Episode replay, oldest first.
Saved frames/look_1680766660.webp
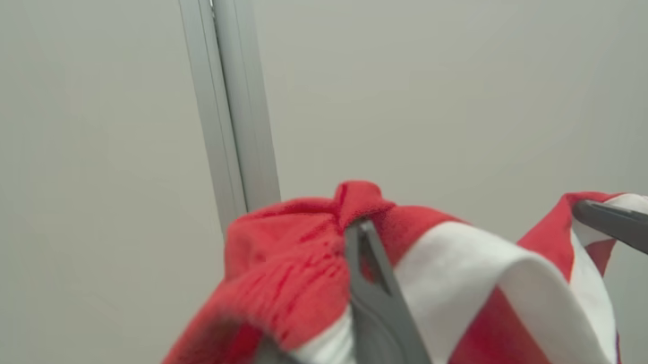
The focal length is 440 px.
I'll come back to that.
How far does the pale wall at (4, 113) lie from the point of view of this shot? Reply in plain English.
From the lens, the pale wall at (4, 113) is about 35.4 cm away.
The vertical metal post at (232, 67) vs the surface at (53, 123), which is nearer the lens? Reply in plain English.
Looking at the vertical metal post at (232, 67) and the surface at (53, 123), the camera sits closer to the surface at (53, 123).
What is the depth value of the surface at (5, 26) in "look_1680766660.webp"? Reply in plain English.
The distance between the lens and the surface at (5, 26) in "look_1680766660.webp" is 35.1 cm.
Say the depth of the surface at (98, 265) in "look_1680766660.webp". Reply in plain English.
The range from the camera to the surface at (98, 265) in "look_1680766660.webp" is 39.0 cm.
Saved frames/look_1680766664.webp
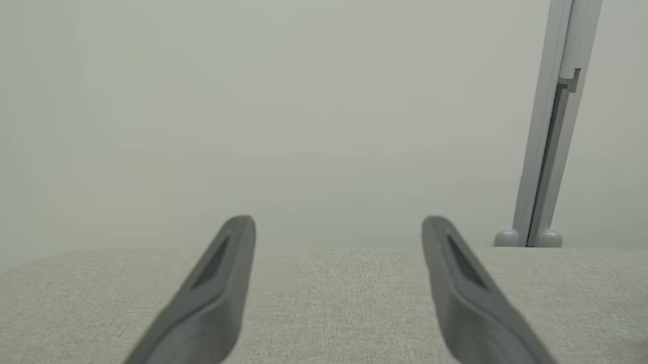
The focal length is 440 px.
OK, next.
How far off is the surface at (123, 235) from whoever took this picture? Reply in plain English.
Along the camera's viewing axis, the surface at (123, 235) is 81.5 cm out.
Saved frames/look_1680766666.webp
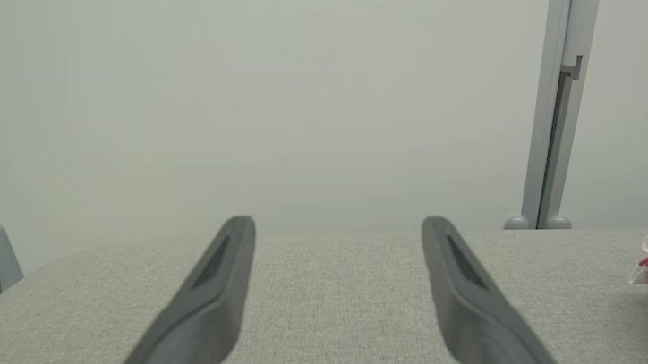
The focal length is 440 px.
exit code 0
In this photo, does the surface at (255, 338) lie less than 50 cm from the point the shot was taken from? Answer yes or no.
Yes
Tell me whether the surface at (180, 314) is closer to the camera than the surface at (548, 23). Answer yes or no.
Yes
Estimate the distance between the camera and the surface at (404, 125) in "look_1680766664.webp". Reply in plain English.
In camera coordinates, the surface at (404, 125) in "look_1680766664.webp" has a depth of 68.6 cm.
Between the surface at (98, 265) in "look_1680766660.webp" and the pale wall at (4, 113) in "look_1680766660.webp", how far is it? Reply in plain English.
In the real scene, the pale wall at (4, 113) in "look_1680766660.webp" and the surface at (98, 265) in "look_1680766660.webp" are separated by 14.1 cm, point to point.
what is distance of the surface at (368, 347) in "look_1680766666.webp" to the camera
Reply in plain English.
The distance from the camera to the surface at (368, 347) in "look_1680766666.webp" is 29.7 cm.
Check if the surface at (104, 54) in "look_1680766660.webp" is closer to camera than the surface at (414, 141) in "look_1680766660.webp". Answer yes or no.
Yes
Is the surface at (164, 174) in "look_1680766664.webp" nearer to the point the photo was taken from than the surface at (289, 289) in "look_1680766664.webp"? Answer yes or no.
No
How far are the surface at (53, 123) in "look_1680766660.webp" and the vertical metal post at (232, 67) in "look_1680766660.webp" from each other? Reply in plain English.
Straight-line distance, the surface at (53, 123) in "look_1680766660.webp" to the vertical metal post at (232, 67) in "look_1680766660.webp": 16.1 cm.
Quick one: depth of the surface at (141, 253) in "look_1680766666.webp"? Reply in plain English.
The distance between the camera and the surface at (141, 253) in "look_1680766666.webp" comes out to 48.7 cm.
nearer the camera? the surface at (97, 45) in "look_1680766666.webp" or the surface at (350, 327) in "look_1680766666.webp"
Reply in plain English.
Of the surface at (97, 45) in "look_1680766666.webp" and the surface at (350, 327) in "look_1680766666.webp", the one in front from the camera's view is the surface at (350, 327) in "look_1680766666.webp".
